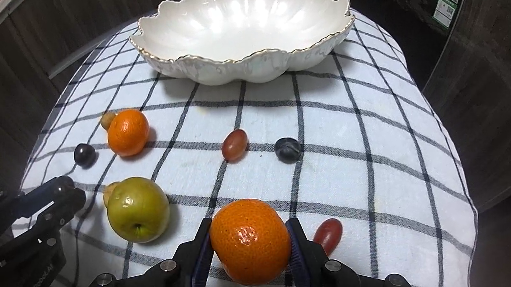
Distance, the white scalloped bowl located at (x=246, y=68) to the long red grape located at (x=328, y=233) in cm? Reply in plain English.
~14.5 cm

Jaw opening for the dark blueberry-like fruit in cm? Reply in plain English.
Looks like 2.2 cm.

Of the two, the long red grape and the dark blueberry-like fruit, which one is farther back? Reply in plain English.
That would be the dark blueberry-like fruit.

